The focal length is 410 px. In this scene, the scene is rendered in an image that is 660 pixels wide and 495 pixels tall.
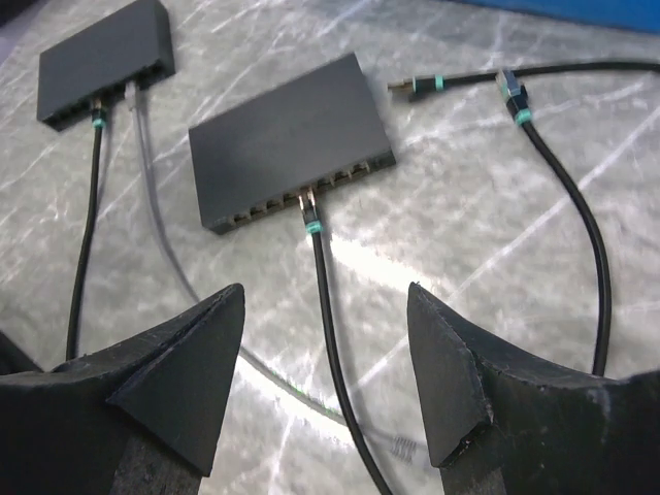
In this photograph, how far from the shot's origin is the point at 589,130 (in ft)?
0.91

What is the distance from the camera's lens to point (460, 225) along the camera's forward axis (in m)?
0.28

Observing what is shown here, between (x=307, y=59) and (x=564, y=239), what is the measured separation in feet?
0.88

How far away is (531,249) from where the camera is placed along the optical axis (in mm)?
264

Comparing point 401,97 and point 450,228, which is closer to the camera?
point 450,228

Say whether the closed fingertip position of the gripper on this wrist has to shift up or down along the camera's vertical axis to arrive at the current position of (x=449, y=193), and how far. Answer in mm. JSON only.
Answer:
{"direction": "up", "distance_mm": 56}

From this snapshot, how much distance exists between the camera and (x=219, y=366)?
121mm

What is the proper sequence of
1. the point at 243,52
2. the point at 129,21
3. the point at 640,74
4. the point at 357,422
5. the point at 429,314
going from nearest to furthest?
1. the point at 429,314
2. the point at 357,422
3. the point at 640,74
4. the point at 243,52
5. the point at 129,21

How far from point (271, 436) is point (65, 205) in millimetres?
321

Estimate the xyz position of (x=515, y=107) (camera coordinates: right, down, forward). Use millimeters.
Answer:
(127, -98, 289)

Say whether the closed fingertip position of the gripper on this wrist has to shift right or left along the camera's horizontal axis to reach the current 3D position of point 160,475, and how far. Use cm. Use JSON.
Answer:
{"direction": "left", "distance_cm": 3.2}

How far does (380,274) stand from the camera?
29.0 cm

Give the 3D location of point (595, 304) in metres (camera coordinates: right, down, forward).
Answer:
(0.156, 0.036, 0.244)

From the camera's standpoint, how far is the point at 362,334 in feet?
0.92

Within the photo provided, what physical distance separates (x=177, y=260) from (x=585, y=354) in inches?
12.18

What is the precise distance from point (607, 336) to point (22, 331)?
0.48 metres

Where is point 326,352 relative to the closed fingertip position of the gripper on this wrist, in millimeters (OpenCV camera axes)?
(-3, 57, 136)

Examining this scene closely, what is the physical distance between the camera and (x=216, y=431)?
0.12 m

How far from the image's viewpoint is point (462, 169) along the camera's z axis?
0.30m

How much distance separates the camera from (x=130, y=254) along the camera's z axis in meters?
0.37

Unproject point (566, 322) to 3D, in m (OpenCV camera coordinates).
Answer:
(0.139, 0.047, 0.246)

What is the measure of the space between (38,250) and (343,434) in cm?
35.8

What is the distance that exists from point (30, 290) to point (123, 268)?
0.370 feet

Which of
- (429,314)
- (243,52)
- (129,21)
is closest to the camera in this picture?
(429,314)

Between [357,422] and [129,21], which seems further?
[129,21]

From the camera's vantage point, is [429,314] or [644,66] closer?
[429,314]

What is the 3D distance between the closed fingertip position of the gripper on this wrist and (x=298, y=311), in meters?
0.16
